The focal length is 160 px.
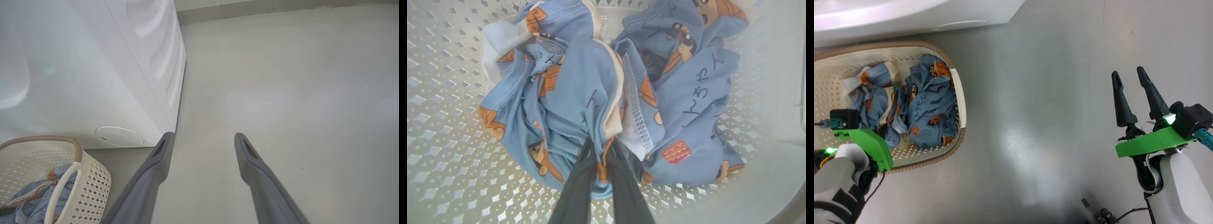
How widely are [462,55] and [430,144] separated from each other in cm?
7.6

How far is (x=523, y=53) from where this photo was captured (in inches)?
5.90

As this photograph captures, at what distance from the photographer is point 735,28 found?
13.4 cm

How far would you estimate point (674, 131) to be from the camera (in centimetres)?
11.5

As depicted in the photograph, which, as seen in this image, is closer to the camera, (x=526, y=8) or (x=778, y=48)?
(x=778, y=48)

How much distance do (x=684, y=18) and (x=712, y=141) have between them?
0.340ft

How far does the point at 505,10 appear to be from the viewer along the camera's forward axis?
14.8cm

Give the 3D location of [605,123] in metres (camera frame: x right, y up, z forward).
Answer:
(-0.001, -0.006, 0.089)

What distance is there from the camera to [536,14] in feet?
0.483

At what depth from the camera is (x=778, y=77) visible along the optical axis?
121mm

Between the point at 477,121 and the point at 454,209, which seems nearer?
the point at 454,209

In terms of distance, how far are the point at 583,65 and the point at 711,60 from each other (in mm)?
88

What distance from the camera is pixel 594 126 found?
0.091 m

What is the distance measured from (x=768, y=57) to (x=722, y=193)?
0.393 ft

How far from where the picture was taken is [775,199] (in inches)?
4.27

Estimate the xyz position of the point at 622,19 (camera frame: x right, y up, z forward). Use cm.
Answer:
(1.9, 10.3, 17.9)

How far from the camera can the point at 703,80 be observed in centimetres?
10.8

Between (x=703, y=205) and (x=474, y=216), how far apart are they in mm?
179

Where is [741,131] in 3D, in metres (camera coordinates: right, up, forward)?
(0.131, -0.019, 0.148)

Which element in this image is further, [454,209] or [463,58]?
[463,58]

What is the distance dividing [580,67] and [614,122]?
4.1 cm
